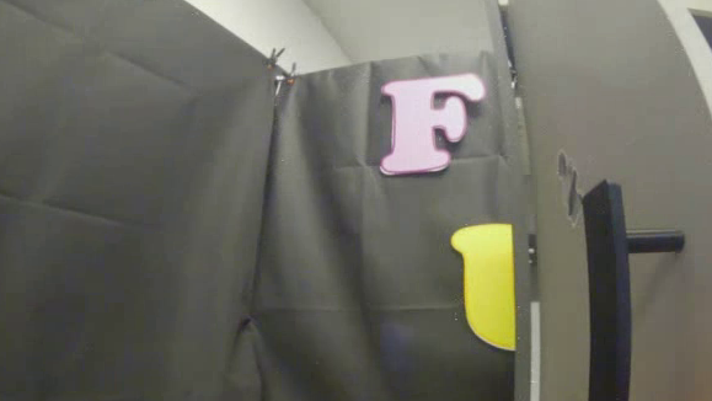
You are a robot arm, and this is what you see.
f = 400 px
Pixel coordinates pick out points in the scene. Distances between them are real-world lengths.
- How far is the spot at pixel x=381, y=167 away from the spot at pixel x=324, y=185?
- 18.4 centimeters
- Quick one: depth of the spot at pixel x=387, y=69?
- 134.2 centimeters
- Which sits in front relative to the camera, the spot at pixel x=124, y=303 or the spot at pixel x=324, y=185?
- The spot at pixel x=124, y=303
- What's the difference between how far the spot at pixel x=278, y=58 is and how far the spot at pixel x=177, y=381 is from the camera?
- 72.5 centimeters
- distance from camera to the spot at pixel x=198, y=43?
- 108.1 centimeters
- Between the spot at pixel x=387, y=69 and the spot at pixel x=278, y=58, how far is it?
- 47.0 centimeters
